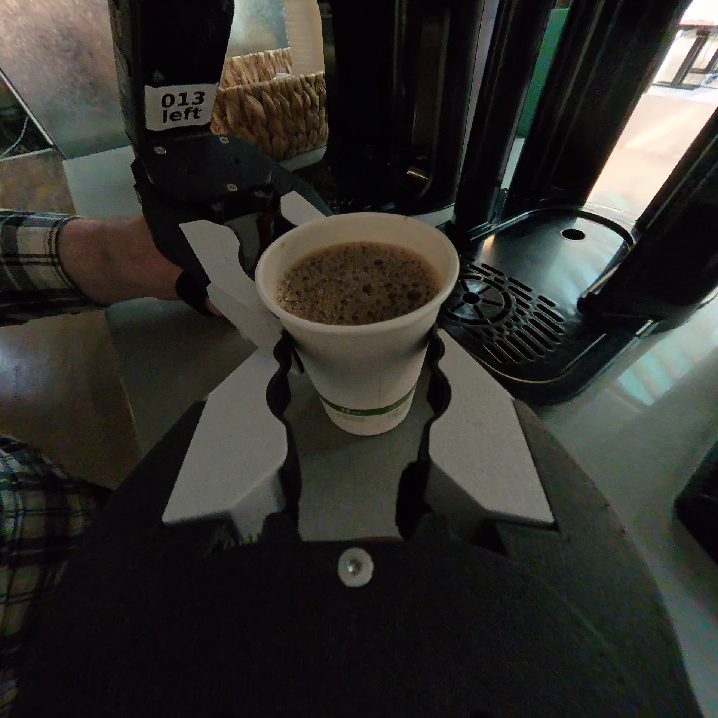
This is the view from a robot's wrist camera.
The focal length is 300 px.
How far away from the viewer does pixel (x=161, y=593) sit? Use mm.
Depth: 46 millimeters.
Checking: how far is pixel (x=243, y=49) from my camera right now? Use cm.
It's about 67.7 centimeters away.
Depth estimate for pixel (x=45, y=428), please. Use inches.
Its depth is about 56.3 inches.
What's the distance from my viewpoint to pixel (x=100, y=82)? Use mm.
Its depth is about 581 millimeters.
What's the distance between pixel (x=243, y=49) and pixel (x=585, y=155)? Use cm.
78.9 centimeters
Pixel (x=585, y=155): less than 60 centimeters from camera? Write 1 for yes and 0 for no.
1
